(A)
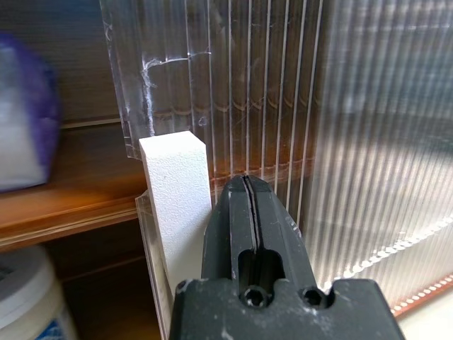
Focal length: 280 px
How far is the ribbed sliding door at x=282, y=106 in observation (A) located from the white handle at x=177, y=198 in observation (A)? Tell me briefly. Around 7.6 cm, point to point.
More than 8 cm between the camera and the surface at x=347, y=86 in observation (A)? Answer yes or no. yes
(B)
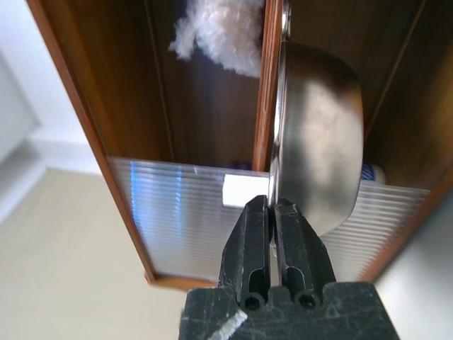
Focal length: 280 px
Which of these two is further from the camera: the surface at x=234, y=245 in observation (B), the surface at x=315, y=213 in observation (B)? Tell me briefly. The surface at x=315, y=213 in observation (B) is deeper.
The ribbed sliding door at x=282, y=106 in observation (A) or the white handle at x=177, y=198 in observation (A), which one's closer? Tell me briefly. The white handle is nearer the lens.
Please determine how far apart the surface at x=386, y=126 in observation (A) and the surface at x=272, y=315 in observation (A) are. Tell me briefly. Just about 15.3 cm.
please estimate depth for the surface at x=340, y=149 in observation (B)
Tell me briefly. 12.8 cm or so.
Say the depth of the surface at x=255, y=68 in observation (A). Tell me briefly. 12.8 cm.
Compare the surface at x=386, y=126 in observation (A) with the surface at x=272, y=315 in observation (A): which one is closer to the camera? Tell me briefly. Should be the surface at x=272, y=315 in observation (A).
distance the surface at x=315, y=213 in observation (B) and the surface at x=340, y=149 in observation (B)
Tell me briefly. It's about 3.2 cm.
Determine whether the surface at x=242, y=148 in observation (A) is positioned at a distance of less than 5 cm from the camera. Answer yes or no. no
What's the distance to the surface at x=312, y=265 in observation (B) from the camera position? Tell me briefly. The surface at x=312, y=265 in observation (B) sits about 7.5 cm away.
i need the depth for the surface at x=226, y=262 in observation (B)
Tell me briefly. Somewhere near 8.0 cm.
